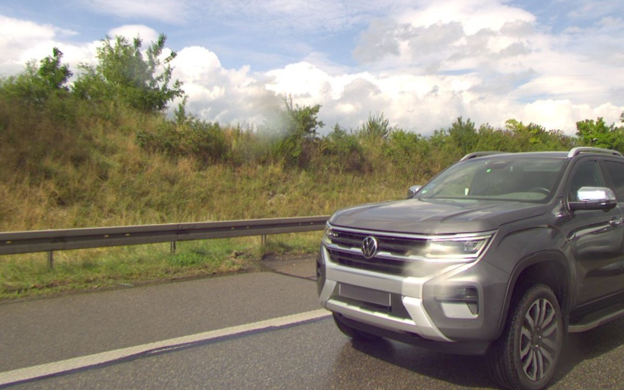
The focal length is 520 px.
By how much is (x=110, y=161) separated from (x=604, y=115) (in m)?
42.1

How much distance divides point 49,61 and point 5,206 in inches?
321

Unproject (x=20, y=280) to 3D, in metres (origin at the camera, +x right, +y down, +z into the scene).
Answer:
(-4.06, 1.14, 7.46)

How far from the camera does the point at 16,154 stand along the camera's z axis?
1328cm

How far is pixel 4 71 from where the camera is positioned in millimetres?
16269

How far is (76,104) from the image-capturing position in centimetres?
1630

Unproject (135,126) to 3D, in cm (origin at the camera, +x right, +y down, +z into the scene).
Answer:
(-585, -222, 1754)

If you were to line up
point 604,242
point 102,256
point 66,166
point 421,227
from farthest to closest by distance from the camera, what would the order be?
1. point 66,166
2. point 102,256
3. point 604,242
4. point 421,227

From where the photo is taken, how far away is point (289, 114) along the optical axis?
68.7ft

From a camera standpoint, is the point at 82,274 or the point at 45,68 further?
the point at 45,68

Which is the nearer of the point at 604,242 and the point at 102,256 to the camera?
the point at 604,242

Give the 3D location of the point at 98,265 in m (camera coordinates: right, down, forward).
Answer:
(-3.30, 1.05, 8.23)

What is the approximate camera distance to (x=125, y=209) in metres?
13.8

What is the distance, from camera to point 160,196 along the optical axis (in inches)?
604

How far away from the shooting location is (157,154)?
17.1 meters

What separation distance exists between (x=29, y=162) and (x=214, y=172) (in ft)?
19.6

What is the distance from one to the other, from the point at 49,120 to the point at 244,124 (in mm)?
7537

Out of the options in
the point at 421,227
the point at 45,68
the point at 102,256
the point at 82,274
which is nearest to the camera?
the point at 421,227

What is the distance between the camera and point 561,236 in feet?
12.8

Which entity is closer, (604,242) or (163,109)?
(604,242)

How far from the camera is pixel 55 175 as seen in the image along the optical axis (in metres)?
13.4

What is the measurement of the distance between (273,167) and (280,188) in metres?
1.30

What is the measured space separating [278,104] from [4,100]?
394 inches
